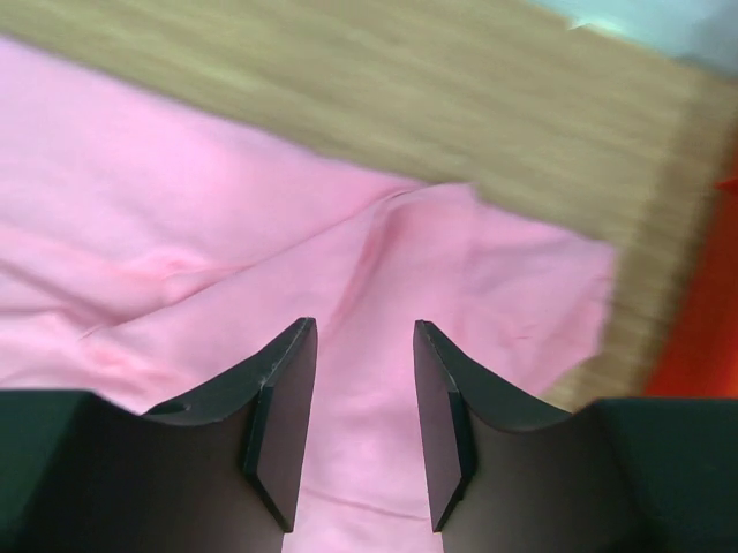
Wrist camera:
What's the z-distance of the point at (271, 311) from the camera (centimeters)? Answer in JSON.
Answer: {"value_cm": 25.6}
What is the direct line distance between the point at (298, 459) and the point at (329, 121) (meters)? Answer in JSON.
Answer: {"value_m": 0.197}
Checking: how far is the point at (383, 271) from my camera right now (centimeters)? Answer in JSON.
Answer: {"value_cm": 25.6}
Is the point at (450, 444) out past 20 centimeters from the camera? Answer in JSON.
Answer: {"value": false}
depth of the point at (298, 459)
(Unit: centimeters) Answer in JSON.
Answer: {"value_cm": 11.4}
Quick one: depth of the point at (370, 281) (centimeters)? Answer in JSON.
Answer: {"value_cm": 25.6}
